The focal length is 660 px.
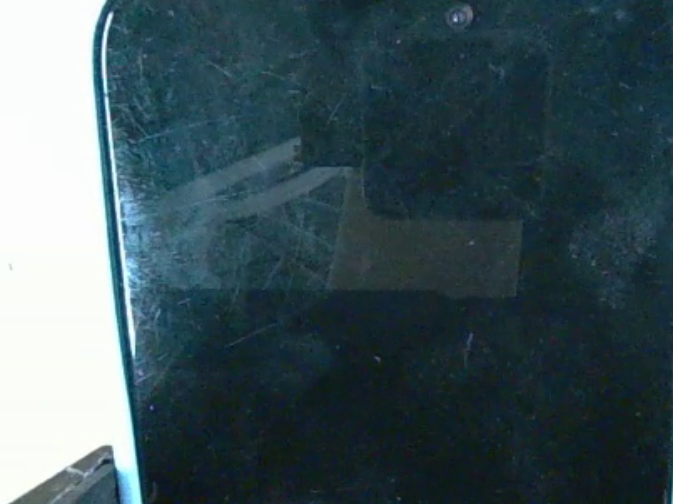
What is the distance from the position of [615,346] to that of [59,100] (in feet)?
0.257

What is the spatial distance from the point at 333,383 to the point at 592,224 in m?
0.037

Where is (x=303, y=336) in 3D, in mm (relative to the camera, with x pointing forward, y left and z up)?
(81, 4, -10)

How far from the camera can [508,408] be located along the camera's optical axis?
0.079 m

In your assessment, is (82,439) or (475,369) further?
(82,439)

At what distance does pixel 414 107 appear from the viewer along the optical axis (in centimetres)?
7.4

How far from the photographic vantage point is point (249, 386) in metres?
0.083

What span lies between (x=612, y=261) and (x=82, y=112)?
65mm

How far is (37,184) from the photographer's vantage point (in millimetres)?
93

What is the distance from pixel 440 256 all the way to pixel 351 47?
2.6cm

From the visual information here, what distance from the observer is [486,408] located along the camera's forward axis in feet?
0.261

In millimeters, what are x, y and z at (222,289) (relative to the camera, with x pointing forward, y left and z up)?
(81, 14, -5)

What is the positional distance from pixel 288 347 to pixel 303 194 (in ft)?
0.062

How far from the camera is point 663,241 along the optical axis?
7.4 cm

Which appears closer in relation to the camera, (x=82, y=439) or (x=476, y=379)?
(x=476, y=379)

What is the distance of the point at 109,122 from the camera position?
0.259 feet

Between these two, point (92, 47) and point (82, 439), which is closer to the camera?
point (92, 47)

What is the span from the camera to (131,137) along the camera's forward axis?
79 millimetres

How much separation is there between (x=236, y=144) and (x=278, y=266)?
0.59 inches

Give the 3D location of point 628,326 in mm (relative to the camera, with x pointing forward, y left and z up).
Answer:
(76, -35, -9)

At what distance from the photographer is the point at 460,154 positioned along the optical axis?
0.075 m
